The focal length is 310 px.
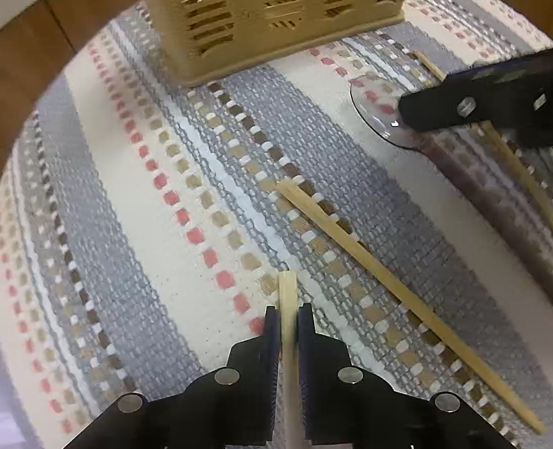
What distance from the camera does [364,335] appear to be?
0.405 feet

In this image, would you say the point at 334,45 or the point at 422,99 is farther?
the point at 334,45

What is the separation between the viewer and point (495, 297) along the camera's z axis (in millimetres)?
123

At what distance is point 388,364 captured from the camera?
11.8 cm

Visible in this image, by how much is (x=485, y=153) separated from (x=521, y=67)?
8.3 centimetres

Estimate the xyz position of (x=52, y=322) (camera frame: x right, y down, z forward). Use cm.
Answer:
(-12.6, 5.2, 13.4)

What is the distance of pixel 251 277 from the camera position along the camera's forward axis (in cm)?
13.6

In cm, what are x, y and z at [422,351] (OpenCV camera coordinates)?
(6.4, 5.5, 11.8)

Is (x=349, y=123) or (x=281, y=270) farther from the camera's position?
(x=349, y=123)

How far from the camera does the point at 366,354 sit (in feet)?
0.40

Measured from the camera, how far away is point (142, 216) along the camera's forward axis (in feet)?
0.50

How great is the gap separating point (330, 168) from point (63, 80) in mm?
240

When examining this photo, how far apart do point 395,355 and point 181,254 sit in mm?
108

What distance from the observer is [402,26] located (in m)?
0.20

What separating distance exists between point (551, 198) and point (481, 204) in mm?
63

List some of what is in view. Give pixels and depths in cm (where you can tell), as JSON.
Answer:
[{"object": "chopstick", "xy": [291, 360]}, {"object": "striped mat", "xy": [129, 218], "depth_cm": 15.2}]

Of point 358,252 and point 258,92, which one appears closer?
point 358,252

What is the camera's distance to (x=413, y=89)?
169mm
